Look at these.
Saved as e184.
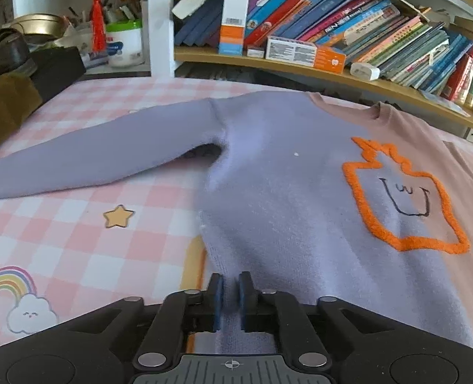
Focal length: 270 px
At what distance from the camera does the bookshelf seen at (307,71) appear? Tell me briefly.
About 45.8 centimeters.
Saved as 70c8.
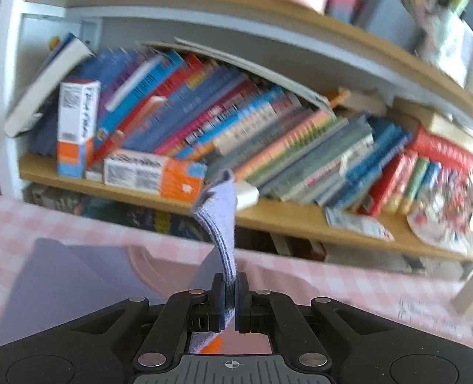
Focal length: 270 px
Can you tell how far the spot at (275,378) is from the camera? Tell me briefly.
Maybe 5.1 centimeters.
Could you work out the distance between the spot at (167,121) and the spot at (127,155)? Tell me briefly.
They're about 8.0 centimeters apart.
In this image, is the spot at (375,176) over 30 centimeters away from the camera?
yes
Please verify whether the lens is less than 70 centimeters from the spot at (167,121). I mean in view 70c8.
yes
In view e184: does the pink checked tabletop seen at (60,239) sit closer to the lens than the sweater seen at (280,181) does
yes
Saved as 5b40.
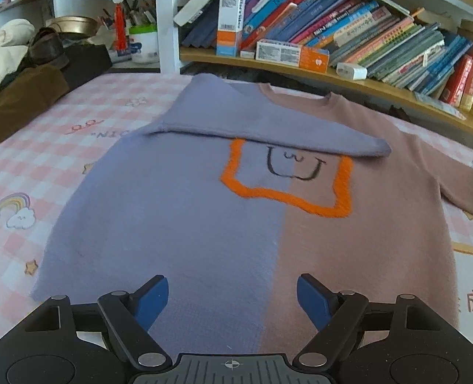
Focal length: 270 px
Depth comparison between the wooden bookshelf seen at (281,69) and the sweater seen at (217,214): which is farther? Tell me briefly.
The wooden bookshelf, it's more distant.
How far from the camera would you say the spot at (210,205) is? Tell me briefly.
The camera is 24.6 centimeters from the spot at (210,205).
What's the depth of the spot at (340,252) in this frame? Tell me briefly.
21.5 centimeters.
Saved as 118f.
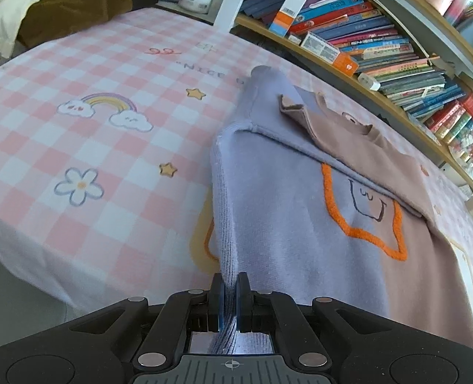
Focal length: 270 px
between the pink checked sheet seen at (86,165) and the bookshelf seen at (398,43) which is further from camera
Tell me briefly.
The bookshelf is deeper.
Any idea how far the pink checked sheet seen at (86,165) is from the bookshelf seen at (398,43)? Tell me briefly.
I get 73.8 centimeters.
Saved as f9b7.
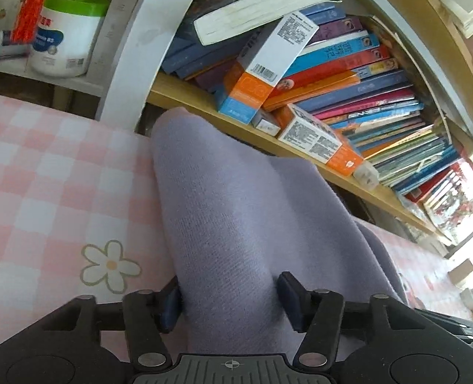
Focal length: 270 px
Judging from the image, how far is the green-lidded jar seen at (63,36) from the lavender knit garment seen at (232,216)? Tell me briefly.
It comes to 28.3 centimeters.
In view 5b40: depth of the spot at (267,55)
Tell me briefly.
Around 51.2 centimeters.
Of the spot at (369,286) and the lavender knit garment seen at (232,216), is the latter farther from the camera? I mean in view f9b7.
no
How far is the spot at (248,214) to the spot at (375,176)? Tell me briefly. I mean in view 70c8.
About 23.9 centimeters, straight-line.
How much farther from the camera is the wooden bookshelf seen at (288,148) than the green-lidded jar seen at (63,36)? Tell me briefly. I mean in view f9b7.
I'd say 12.2 centimeters.
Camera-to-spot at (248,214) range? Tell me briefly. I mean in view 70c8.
It's roughly 39.9 centimeters from the lens.
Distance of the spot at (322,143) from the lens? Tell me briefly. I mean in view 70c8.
41.8 centimeters.
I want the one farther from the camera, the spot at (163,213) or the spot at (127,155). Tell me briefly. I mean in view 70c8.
The spot at (163,213), by depth.
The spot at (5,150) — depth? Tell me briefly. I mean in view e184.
Depth: 27.6 centimeters.
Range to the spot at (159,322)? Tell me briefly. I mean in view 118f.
The depth is 7.4 centimeters.
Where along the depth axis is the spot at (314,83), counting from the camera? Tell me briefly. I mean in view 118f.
About 55.8 centimeters from the camera.
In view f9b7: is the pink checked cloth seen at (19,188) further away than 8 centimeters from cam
yes
